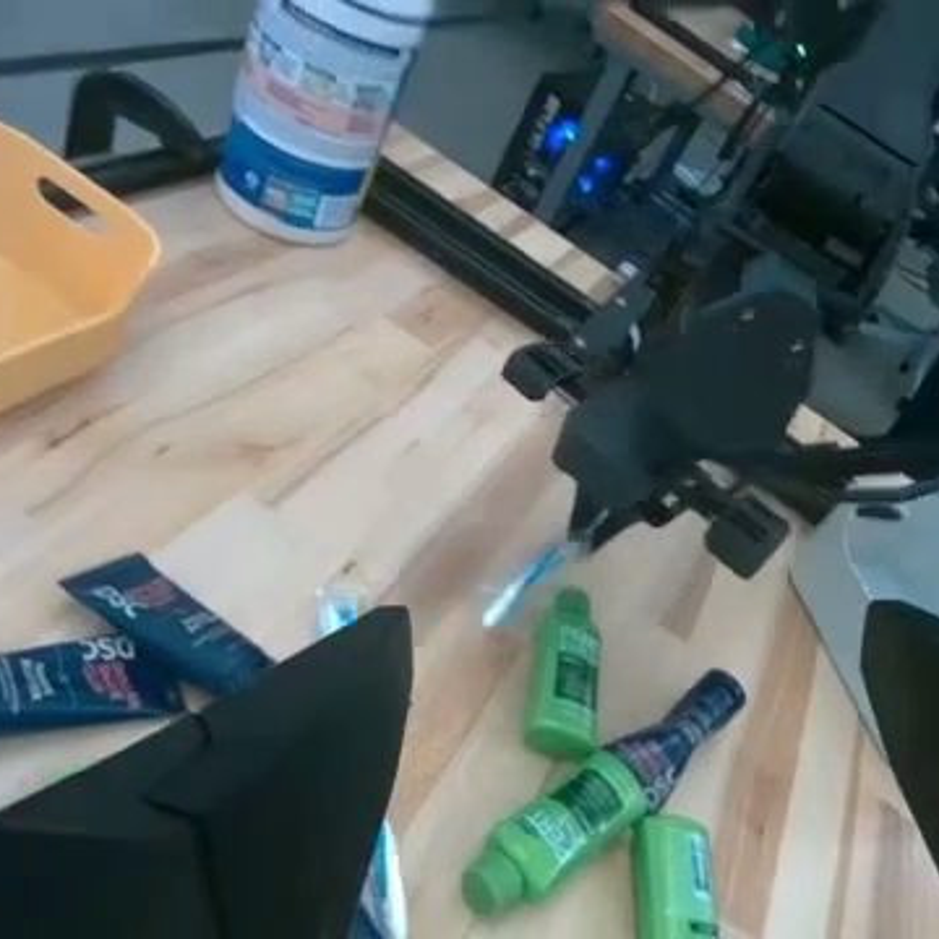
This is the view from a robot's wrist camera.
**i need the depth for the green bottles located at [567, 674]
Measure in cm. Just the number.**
44.3

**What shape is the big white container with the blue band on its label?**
It is shaped like a cylinder.

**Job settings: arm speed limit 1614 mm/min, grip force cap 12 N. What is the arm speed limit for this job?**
The arm speed limit is 1614 mm/min.

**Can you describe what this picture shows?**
A dark robotic gripper reaches over a wooden table scattered with small bottles and tubes, with a tub and a bin further back.

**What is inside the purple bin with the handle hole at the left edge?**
The bin is yellow-orange, not purple.

